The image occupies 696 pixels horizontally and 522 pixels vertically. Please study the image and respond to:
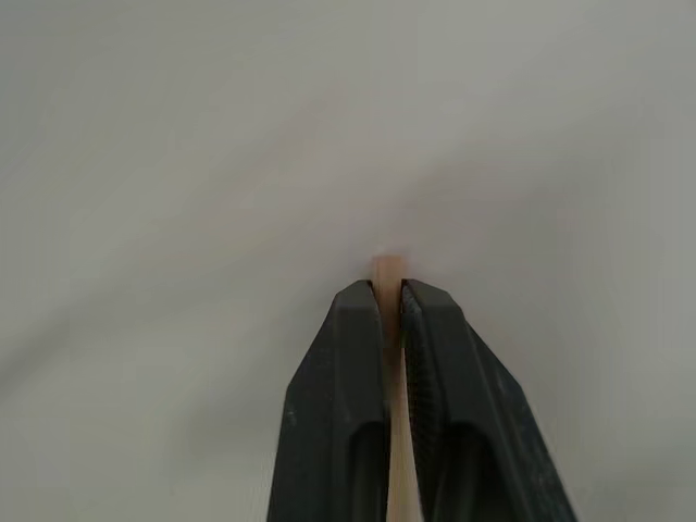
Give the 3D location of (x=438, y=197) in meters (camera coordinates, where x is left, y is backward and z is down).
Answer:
(-0.022, -0.104, -0.016)

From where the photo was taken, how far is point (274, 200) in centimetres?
10.2

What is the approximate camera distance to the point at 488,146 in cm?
10.4

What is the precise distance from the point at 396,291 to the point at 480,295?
21 millimetres

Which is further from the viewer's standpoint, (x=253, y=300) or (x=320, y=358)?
(x=253, y=300)

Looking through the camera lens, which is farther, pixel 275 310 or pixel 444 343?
pixel 275 310

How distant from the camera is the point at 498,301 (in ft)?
0.34

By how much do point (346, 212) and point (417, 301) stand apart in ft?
0.10

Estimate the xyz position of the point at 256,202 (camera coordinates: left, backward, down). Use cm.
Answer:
(2.2, -10.3, -1.5)

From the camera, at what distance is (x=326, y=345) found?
0.233ft

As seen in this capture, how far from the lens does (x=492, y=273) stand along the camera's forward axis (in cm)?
10.3

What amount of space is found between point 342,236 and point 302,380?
0.04 metres

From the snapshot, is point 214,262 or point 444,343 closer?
point 444,343

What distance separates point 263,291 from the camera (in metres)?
0.10

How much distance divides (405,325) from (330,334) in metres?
0.02

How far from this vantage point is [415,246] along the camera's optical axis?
0.10 meters

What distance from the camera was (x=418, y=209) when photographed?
4.07 inches

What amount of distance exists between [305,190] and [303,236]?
0.01m

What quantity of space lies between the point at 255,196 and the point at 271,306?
0.03 meters

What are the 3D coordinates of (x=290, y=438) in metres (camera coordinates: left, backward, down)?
(0.008, -0.060, 0.024)

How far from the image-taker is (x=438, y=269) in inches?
4.05
